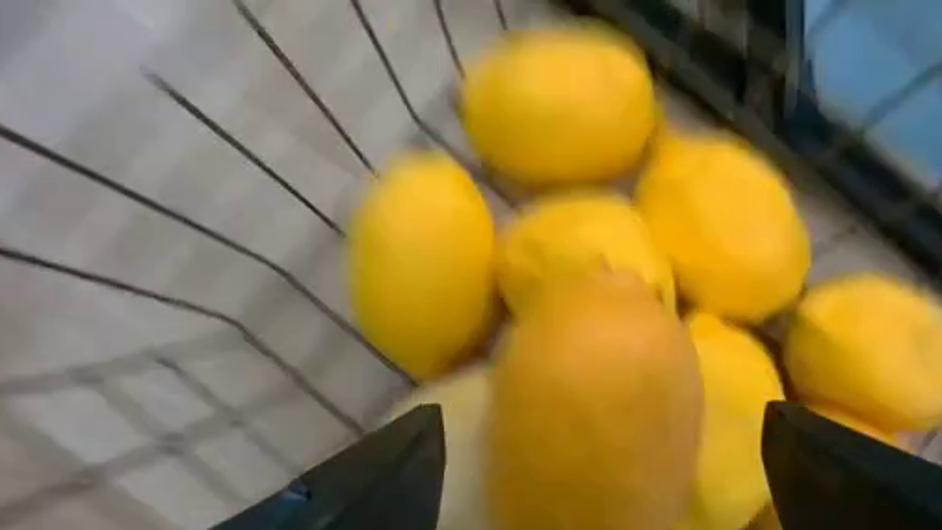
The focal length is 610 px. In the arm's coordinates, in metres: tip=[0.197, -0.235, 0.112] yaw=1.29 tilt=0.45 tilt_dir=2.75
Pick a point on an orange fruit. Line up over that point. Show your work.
Orange fruit: at (593, 419)
Going straight down, the gripper lands at: (589, 431)
Error right in the picture ≈ 0.000 m
Error up in the picture ≈ 0.002 m
Picture right, in the arm's axes = (cos(yaw), sin(yaw)) = (cos(1.29), sin(1.29)) = (0.277, 0.961)
Picture up, in the arm's axes = (-sin(yaw), cos(yaw)) = (-0.961, 0.277)
Move = error right × picture right + error up × picture up = 0.000 × (0.277, 0.961) + 0.002 × (-0.961, 0.277) = (-0.002, 0.001) m
Goal = tip + move = (0.197, -0.235) + (-0.002, 0.001) = (0.195, -0.234) m
Length of the move = √((-0.002)² + 0.001²) = 0.002 m
Lined up to begin with (within 0.02 m)? 0.002 < 0.02, so yes
